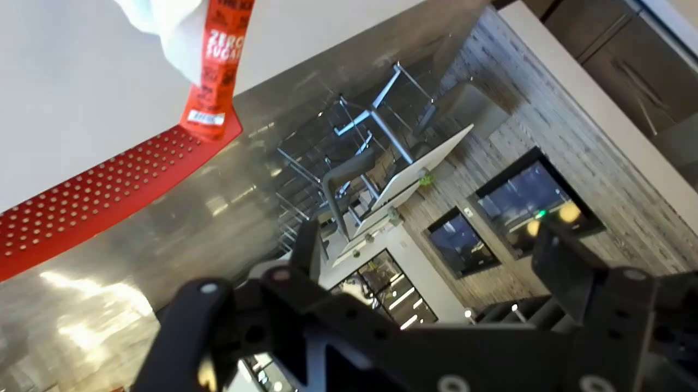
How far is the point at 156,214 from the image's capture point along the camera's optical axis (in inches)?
110.78

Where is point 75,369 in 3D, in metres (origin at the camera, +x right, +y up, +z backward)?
(-3.122, -1.954, -4.523)

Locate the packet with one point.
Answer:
[218, 70]

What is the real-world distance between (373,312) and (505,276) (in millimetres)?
5022

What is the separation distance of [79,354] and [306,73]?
3.969 meters

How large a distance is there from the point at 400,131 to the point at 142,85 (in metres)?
3.333

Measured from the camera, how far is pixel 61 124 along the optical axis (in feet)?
1.153

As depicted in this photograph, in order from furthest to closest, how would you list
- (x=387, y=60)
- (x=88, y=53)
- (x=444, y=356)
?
(x=387, y=60)
(x=88, y=53)
(x=444, y=356)

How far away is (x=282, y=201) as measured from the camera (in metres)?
4.034

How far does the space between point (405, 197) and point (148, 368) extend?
376.5 cm

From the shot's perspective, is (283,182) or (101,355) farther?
(101,355)

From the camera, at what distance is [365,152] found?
9.729ft

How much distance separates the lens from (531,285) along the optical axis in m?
4.388

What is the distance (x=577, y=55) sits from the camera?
3.034 m

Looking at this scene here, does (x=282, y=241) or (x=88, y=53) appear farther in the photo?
(x=282, y=241)

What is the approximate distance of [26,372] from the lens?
12.535 feet

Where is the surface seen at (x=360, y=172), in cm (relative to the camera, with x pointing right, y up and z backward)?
(6.5, 18.5, -300.0)

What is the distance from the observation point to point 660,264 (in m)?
3.001
